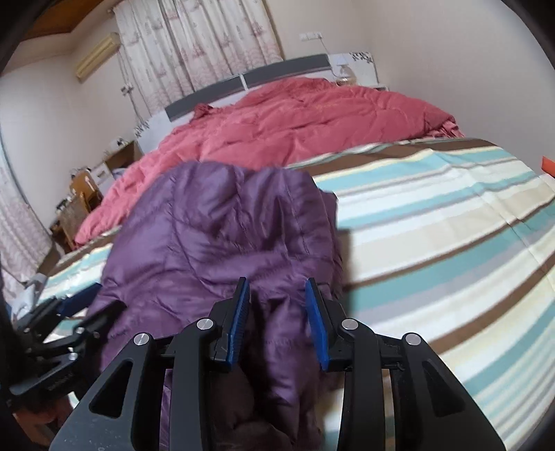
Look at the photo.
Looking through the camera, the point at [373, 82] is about 1.7m away.
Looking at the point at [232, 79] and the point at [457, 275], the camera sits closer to the point at [457, 275].
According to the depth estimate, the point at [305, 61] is 1.6m from the camera.
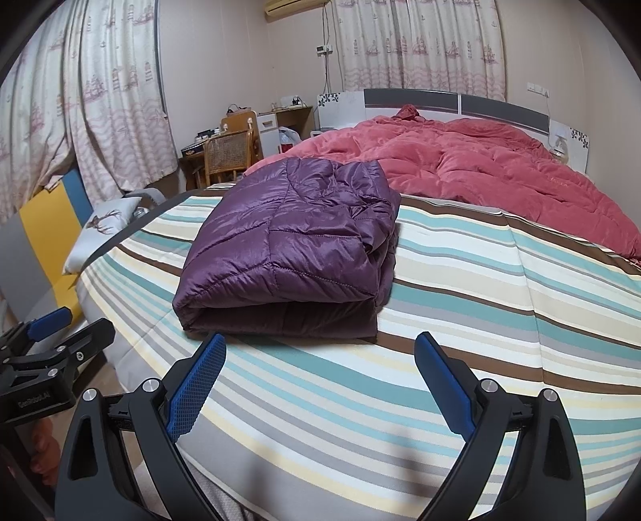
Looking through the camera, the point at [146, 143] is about 1.3m away.
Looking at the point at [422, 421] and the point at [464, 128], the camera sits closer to the point at [422, 421].
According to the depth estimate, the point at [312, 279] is 0.2m from the camera.
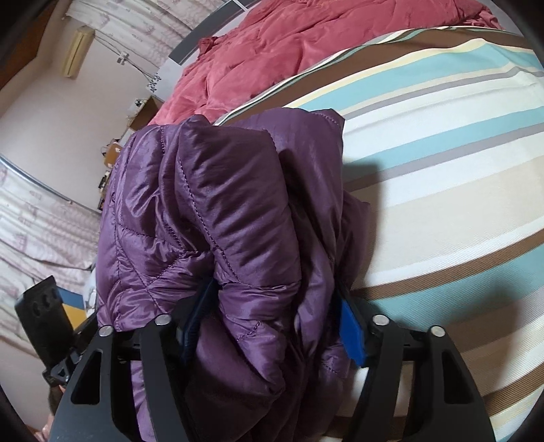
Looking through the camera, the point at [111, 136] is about 1.8m away.
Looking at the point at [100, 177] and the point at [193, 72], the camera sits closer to the point at [193, 72].
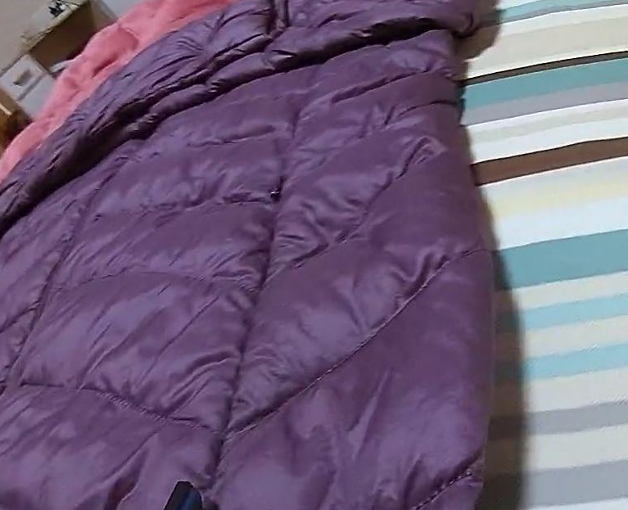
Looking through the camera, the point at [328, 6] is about 0.3m away.
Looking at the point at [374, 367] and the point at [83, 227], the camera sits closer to the point at [374, 367].
